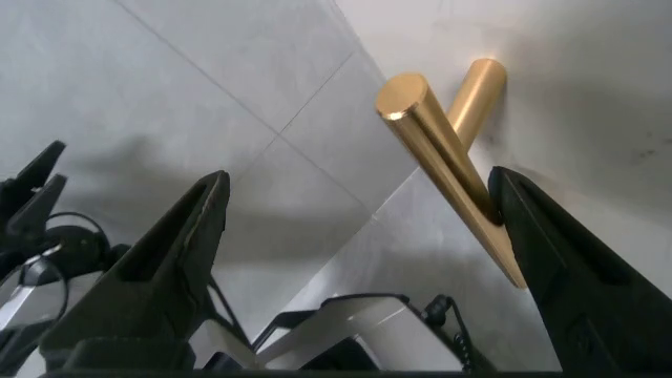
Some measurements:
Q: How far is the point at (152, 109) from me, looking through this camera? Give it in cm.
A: 56.2 centimetres
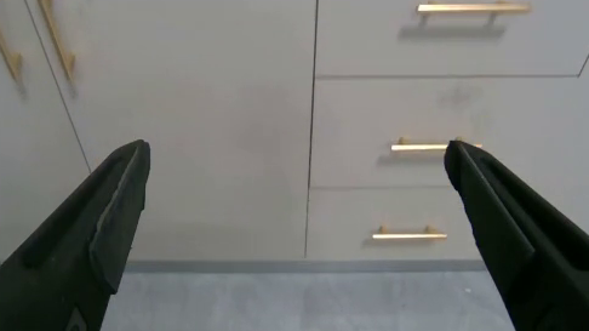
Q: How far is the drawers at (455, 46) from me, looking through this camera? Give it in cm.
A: 55.0 centimetres
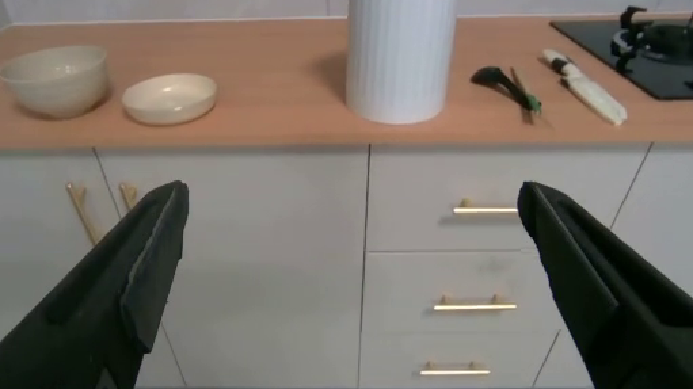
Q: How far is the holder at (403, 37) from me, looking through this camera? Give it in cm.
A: 51.7 centimetres
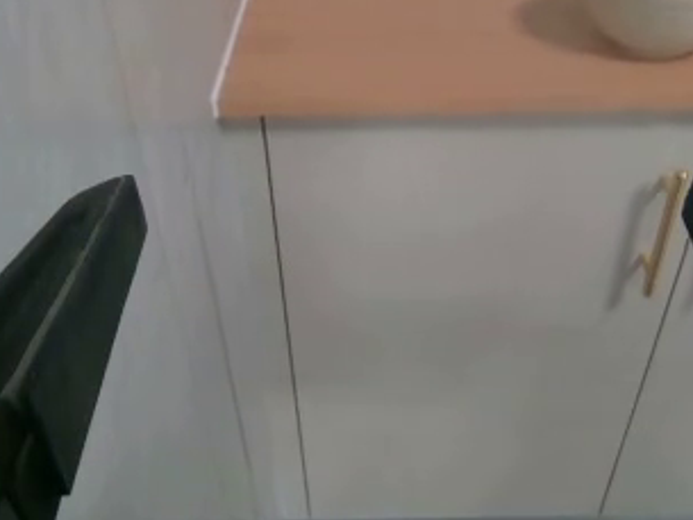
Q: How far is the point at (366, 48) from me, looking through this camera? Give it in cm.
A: 61.6 centimetres
